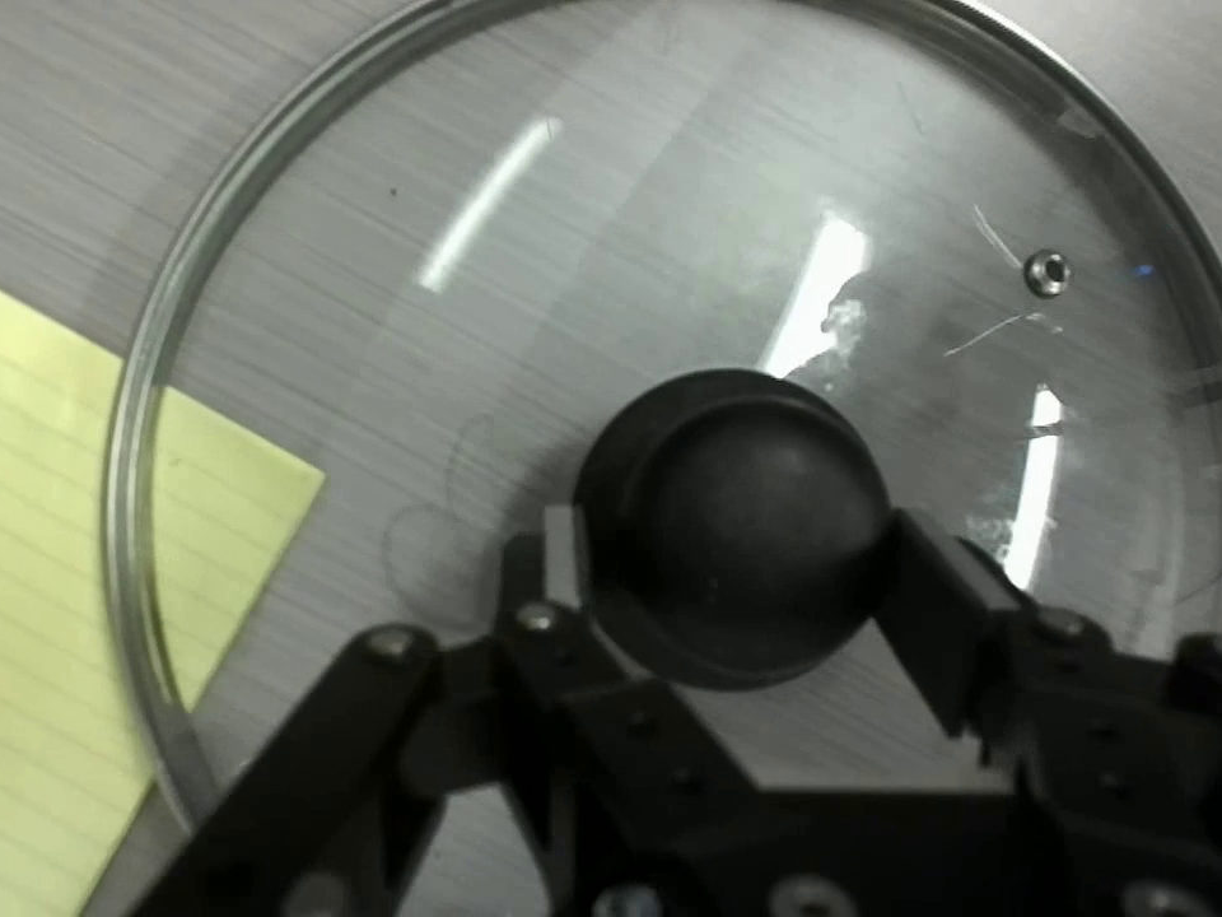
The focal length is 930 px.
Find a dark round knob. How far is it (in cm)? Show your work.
Pixel: (733, 498)
Endpoints: (708, 370), (765, 684)
Apparent span = sqrt((765 - 708)^2 + (684 - 370)^2) = 319 px
Real span ≈ 5.6 cm
Distance = focal length * real span / apparent span = 930 * 5.6 / 319 = 16.3 cm
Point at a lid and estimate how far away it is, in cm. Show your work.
Pixel: (586, 199)
Endpoints: (115, 438), (1218, 262)
Apparent span = sqrt((1218 - 115)^2 + (438 - 262)^2) = 1117 px
Real span ≈ 25.2 cm
Distance = focal length * real span / apparent span = 930 * 25.2 / 1117 = 21.0 cm
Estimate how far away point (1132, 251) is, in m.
0.215
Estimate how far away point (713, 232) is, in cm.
21.5
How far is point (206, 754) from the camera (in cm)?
21.0
